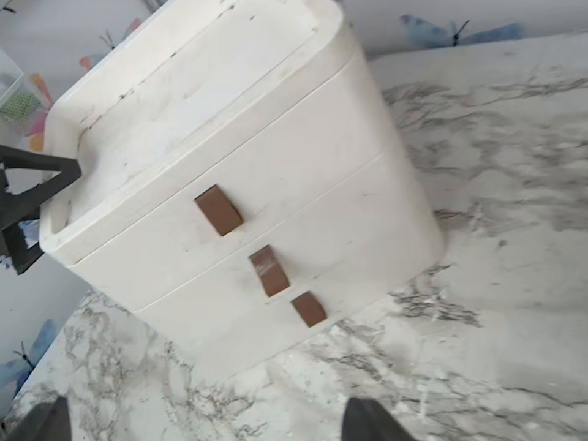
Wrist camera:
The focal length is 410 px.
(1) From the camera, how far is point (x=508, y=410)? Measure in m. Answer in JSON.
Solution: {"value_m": 0.355}
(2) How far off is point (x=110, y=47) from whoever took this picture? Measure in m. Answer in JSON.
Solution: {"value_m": 0.693}
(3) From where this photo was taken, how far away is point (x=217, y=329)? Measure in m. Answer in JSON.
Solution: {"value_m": 0.396}
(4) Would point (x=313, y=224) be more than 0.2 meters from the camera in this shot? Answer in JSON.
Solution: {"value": true}
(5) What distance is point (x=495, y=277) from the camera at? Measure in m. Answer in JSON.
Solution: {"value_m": 0.408}
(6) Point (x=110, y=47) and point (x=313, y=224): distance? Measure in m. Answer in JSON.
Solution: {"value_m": 0.582}
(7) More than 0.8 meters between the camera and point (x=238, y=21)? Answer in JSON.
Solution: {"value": false}
